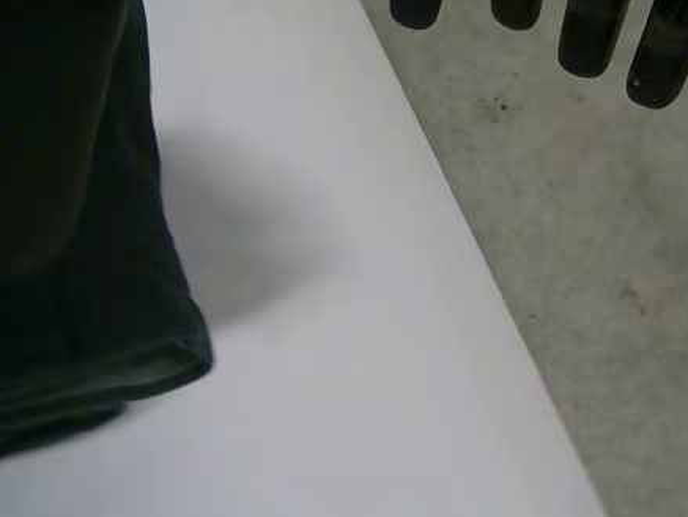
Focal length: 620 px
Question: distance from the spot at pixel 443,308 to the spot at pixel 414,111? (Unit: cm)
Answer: 22.7 cm

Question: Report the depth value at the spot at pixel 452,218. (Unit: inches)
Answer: 21.2 in

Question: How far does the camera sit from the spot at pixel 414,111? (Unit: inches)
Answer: 22.8 in

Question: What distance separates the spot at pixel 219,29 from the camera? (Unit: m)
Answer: 0.330 m

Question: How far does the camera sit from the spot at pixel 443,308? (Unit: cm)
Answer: 43.4 cm

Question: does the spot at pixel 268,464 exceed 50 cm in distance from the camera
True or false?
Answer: false

